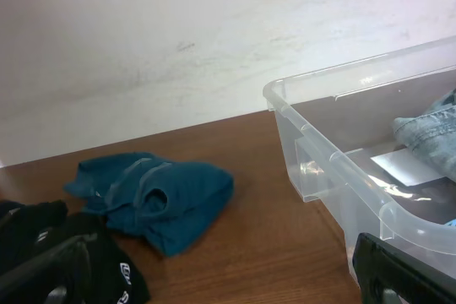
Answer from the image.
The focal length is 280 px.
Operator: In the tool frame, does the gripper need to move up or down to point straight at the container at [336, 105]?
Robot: Down.
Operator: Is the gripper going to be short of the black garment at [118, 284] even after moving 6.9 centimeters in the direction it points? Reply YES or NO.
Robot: YES.
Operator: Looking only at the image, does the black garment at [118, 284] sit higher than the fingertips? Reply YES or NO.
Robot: NO.
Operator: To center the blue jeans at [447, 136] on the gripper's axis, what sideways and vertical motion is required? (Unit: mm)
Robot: Right by 260 millimeters and down by 49 millimeters.
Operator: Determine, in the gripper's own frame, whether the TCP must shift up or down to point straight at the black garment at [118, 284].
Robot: Down.
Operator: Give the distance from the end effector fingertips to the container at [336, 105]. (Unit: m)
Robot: 0.328 meters.
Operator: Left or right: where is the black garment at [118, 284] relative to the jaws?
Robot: Left.
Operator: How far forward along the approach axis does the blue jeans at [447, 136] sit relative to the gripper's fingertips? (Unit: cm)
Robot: 22.2 centimeters.
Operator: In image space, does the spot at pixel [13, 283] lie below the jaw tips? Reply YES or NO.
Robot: YES.
